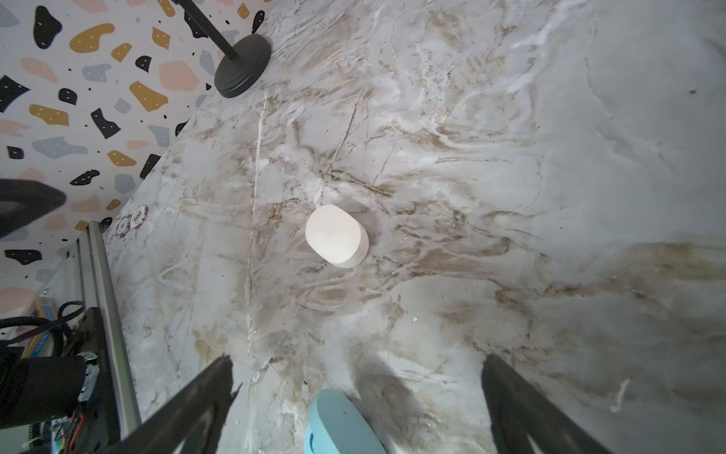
[request] is the surface at column 76, row 317 more distant from the lens than the surface at column 472, row 147
(yes/no)
[reply] Yes
[request] Report the point-to-point distance between the surface at column 351, row 248 and the surface at column 141, row 42. Roughly is fine.
[reply] 528 millimeters
[request] what depth is the surface at column 141, row 42 at
Roughly is fine.
[reply] 431 millimeters
[request] Tell me how far into the scene the surface at column 116, row 354 sits, measured from the camera. Roughly is fine.
[reply] 320 millimeters
[request] What depth would a depth sensor at the camera report for the surface at column 186, row 254? Roughly is fine.
[reply] 332 millimeters
